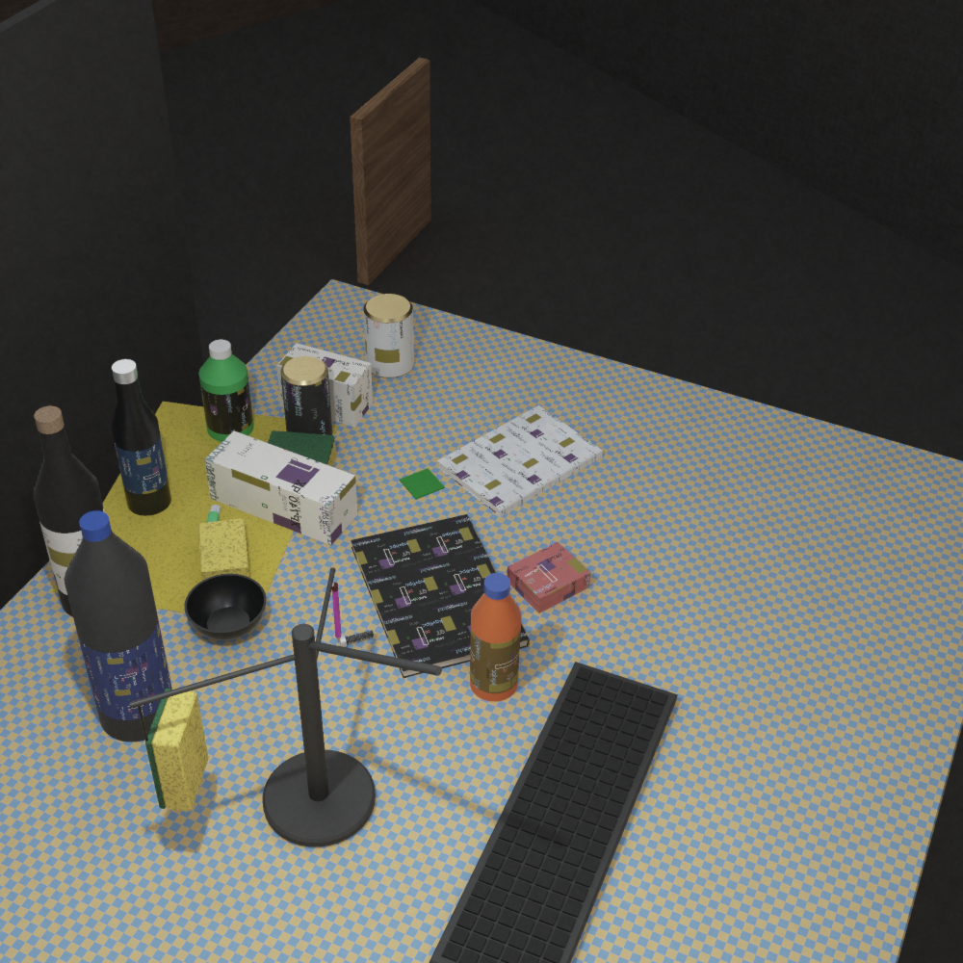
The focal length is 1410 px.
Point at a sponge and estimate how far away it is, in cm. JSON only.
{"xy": [177, 751], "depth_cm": 139.4}
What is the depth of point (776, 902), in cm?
149.1
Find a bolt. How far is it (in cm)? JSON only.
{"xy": [355, 637], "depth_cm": 174.6}
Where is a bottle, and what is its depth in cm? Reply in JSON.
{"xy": [495, 641], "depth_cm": 161.6}
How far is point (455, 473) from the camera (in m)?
1.975
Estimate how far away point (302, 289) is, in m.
3.632
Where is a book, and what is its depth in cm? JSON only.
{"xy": [519, 460], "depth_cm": 199.8}
